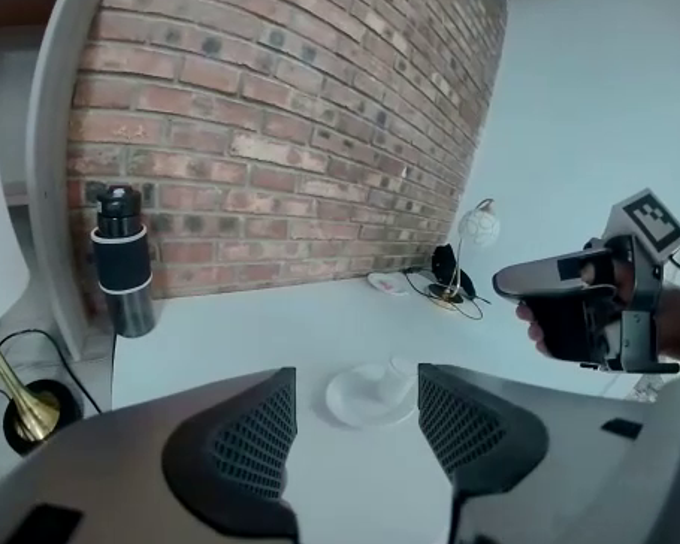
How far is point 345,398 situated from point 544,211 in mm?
1083

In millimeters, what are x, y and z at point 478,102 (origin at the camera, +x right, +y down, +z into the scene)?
(633, -785, 769)

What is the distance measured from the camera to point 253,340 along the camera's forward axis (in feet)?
1.397

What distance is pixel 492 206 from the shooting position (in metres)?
0.614

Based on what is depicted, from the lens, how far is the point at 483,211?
609mm

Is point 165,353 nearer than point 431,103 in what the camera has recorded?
Yes

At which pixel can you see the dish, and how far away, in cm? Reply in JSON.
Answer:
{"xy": [362, 401], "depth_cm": 35.2}

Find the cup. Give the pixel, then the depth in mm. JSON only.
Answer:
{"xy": [399, 371], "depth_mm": 324}

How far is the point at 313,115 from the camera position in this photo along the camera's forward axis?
44.8 centimetres

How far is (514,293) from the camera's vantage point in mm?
171

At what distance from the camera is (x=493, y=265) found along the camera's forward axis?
37.32 inches

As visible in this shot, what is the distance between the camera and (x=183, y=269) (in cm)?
44.5

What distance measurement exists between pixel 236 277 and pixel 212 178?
0.779 feet

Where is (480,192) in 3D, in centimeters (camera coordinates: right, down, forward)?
(69.8, -39.7, 96.2)

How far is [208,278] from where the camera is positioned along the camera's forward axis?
49.0cm

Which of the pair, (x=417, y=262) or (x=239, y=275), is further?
(x=417, y=262)

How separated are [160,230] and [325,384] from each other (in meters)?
0.426

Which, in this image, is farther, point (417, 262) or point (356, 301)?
point (417, 262)

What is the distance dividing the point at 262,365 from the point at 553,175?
4.124ft
